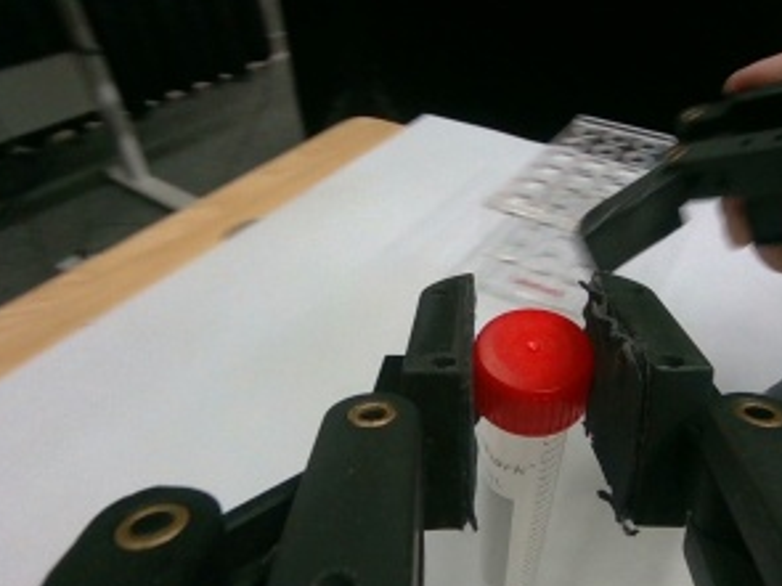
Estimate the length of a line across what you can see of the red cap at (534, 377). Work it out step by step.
Real span: about 2.3 cm
Opposite edges: (534, 311), (534, 436)
Span in pixels = 436 - 311 = 125 px
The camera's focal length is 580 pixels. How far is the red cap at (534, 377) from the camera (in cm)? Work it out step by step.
Depth = focal length * real span / span in pixels = 580 * 2.3 / 125 = 10.7 cm
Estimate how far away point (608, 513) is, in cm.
28.0
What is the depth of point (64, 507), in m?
0.277
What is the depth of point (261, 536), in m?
0.067
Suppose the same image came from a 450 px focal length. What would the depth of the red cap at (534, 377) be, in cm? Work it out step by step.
Depth = focal length * real span / span in pixels = 450 * 2.3 / 125 = 8.3 cm
